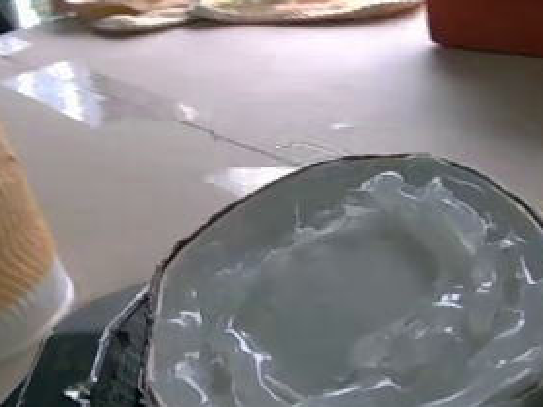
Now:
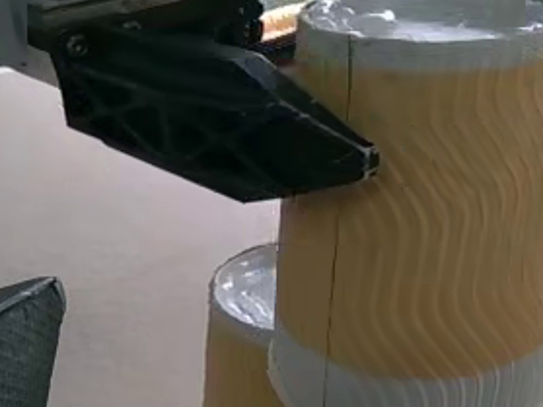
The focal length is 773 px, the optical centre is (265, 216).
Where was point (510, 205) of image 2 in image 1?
moved
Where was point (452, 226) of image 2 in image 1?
moved
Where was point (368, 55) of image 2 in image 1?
moved
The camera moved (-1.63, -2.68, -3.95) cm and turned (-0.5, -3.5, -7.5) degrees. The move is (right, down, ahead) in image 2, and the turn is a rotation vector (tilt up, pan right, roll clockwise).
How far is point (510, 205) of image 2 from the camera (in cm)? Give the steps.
In image 1: it moved, so can't triangulate
Depth by eye ≈ 13.7 cm
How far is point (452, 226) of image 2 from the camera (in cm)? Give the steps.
In image 1: it moved, so can't triangulate
Depth by eye ≈ 13.5 cm
